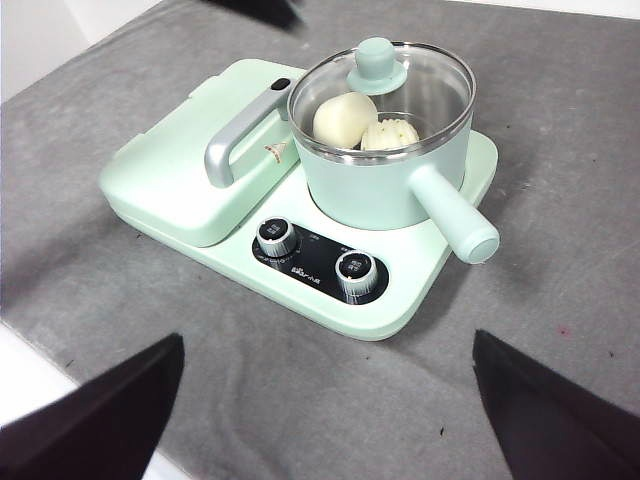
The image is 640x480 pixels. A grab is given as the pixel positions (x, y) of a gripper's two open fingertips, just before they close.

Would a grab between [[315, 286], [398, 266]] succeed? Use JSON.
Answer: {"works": true}

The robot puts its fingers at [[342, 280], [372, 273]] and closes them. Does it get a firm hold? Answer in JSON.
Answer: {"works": false, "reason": "too_narrow"}

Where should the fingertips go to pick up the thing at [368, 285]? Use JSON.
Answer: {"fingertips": [[325, 282], [388, 271]]}

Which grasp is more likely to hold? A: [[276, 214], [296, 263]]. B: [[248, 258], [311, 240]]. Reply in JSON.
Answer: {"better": "A", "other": "blocked"}

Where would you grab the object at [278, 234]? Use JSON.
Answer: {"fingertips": [[252, 223], [305, 260]]}

